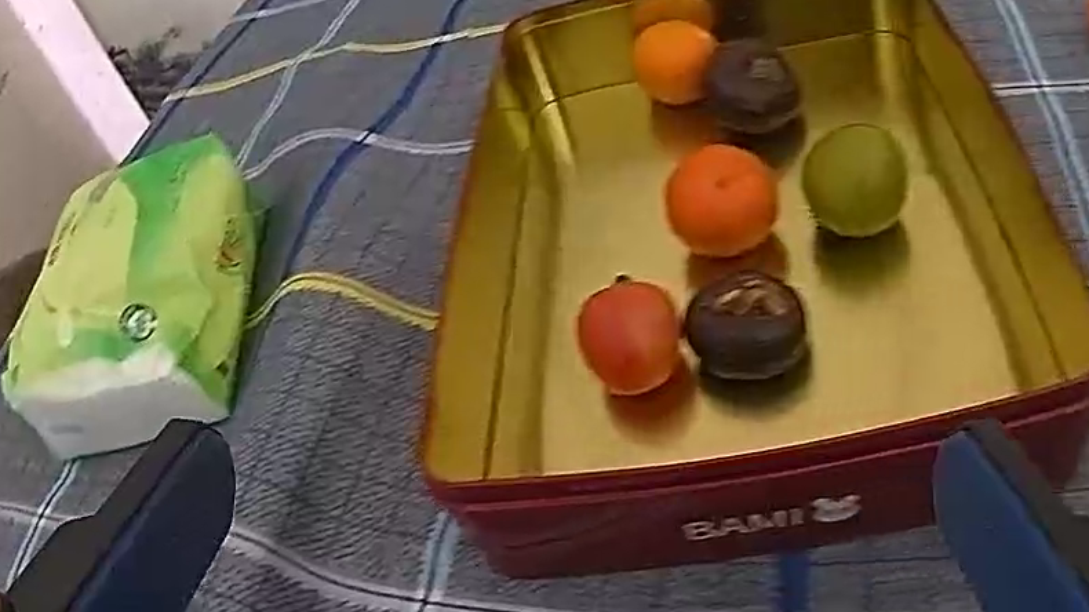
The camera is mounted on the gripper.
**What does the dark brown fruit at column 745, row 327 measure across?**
36 millimeters.

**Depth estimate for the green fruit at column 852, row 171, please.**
267 millimeters.

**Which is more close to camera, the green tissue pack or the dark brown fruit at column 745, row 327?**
The dark brown fruit.

